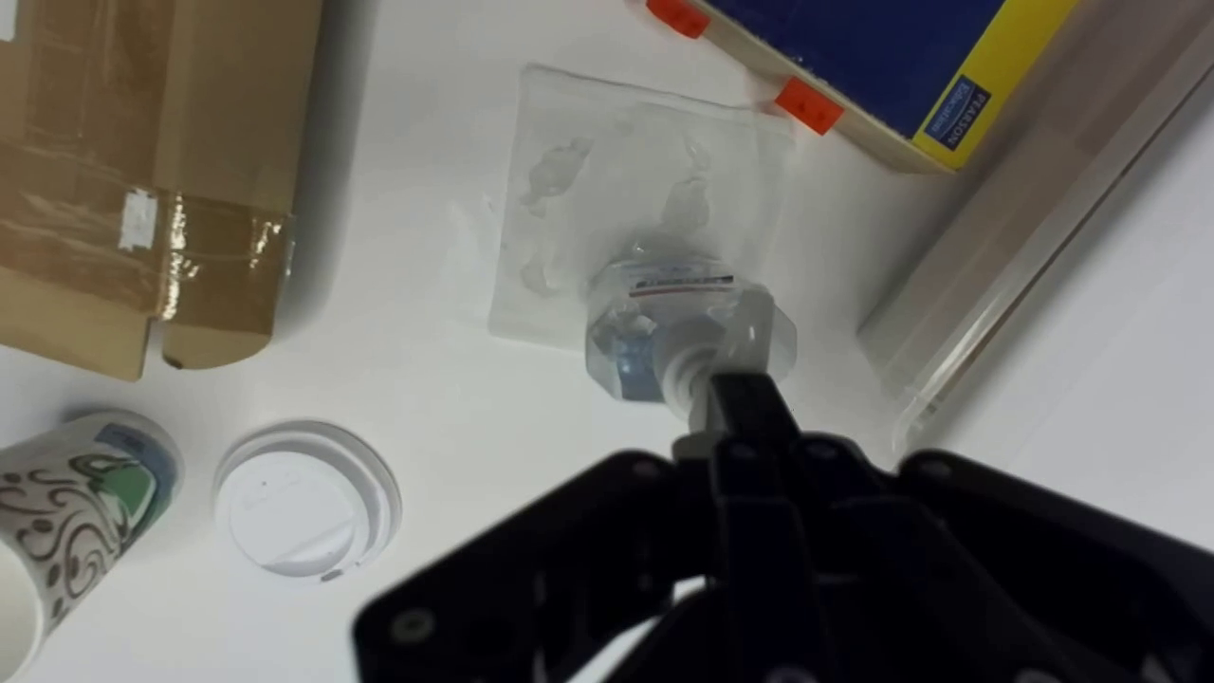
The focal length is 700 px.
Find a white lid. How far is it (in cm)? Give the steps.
Position in the image: (309, 494)
Opposite edges: (231, 454), (382, 548)
Size in the image = √((382 - 231)² + (548 - 454)²) = 178 px
Actual size ≈ 8.7 cm
Distance from the camera = focal length · actual size / size in the image = 700 · 8.7 / 178 = 34.2 cm
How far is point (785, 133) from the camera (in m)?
0.309
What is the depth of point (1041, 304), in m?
0.212
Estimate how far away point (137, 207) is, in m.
0.261
